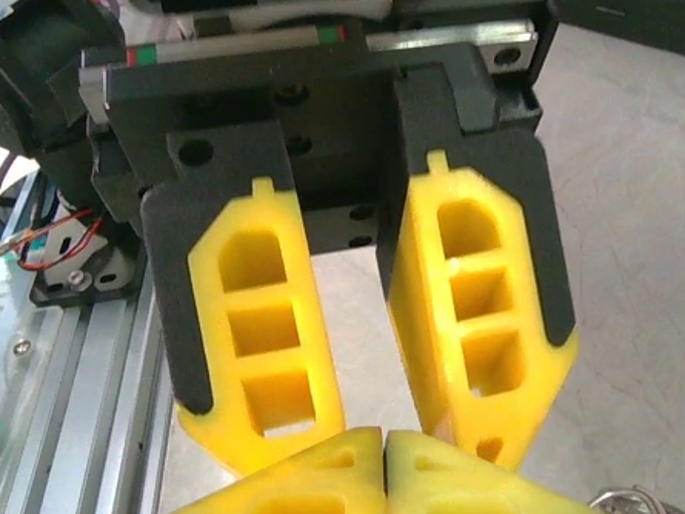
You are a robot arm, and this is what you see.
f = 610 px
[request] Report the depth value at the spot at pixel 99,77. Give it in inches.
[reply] ~4.5 inches
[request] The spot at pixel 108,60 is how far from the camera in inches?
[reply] ~4.5 inches
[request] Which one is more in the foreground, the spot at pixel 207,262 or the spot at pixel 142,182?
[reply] the spot at pixel 207,262
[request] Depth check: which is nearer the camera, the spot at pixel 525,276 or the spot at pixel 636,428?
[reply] the spot at pixel 525,276
